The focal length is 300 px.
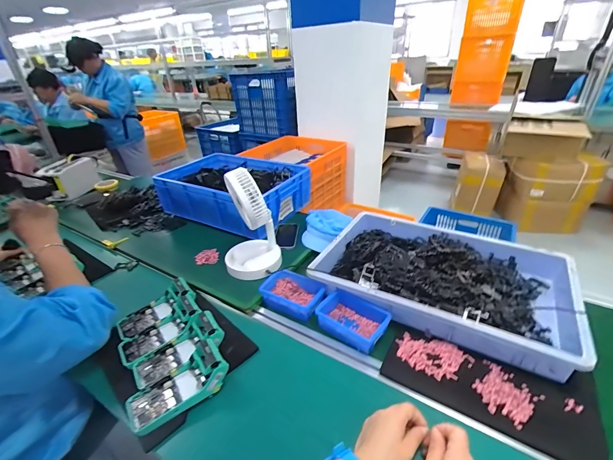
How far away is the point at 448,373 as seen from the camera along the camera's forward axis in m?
0.58

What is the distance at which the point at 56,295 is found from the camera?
1.831 ft

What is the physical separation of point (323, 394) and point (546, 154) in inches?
94.06

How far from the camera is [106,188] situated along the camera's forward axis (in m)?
1.35

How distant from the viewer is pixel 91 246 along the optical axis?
3.106 feet

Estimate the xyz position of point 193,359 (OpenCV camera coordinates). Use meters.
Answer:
(-0.212, 0.242, 0.571)

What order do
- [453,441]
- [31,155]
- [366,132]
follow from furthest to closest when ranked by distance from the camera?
[366,132] > [31,155] > [453,441]

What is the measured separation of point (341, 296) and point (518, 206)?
2.19m

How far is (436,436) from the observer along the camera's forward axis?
0.45m

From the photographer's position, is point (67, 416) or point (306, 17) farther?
point (306, 17)

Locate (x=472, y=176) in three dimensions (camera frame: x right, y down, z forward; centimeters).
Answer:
(134.1, -43.4, 246.5)

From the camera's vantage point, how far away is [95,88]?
168.0 cm

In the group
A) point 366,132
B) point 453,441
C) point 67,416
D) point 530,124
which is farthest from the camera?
point 530,124

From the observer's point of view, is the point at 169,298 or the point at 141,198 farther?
the point at 141,198

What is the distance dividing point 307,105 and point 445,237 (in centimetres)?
131.8

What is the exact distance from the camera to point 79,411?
24.60 inches

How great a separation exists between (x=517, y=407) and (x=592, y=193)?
7.591 feet

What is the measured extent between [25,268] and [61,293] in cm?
39.2

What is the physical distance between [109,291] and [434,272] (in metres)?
0.91

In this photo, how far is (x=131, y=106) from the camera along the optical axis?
6.647ft

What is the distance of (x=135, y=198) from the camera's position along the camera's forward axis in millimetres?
1235

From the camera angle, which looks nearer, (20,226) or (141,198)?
(20,226)

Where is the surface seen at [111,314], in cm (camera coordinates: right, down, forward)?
(-40.1, 17.4, 62.5)
